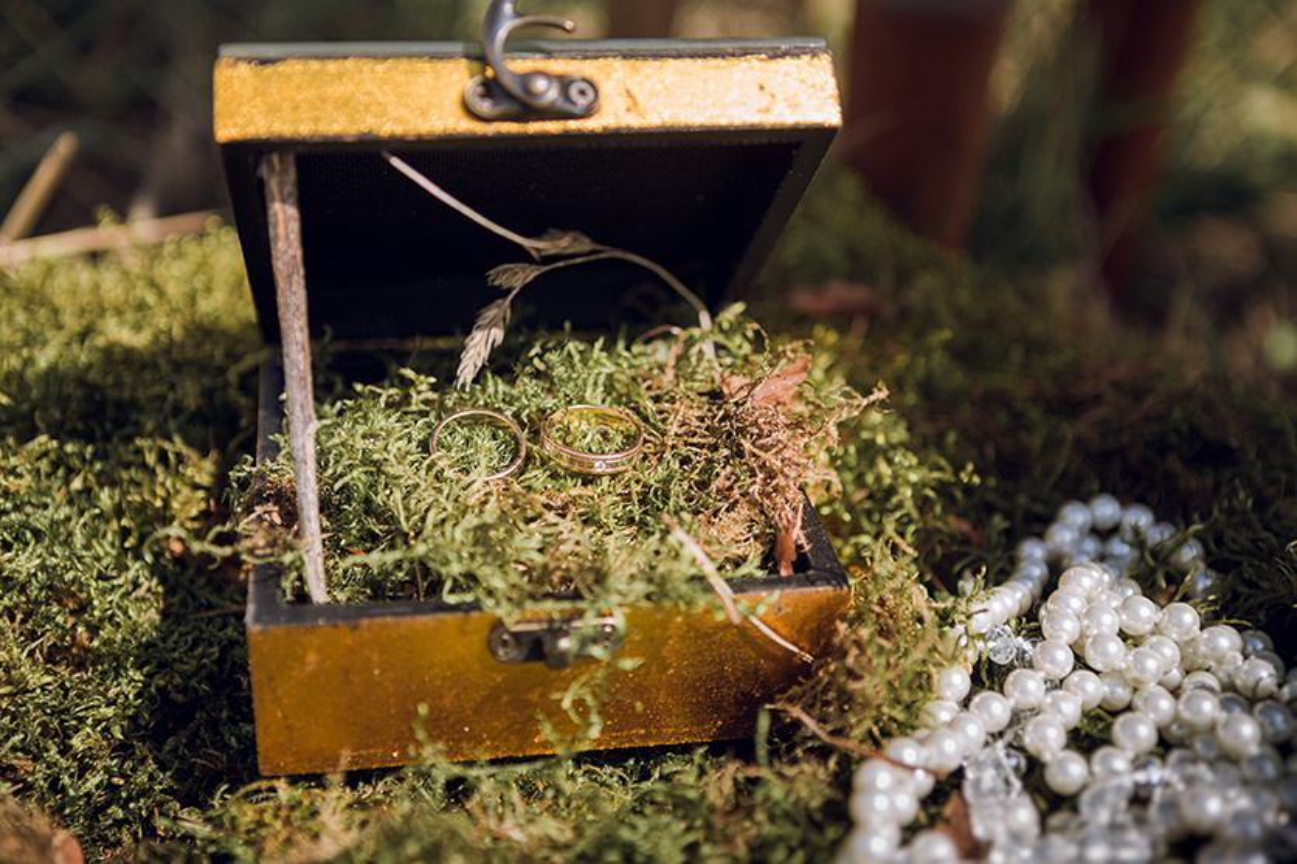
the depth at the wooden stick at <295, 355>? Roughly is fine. 200 millimeters
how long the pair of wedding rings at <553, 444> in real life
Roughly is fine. 43 millimeters
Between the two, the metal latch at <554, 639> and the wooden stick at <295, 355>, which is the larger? the wooden stick
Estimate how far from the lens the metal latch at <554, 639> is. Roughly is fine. 194 millimeters
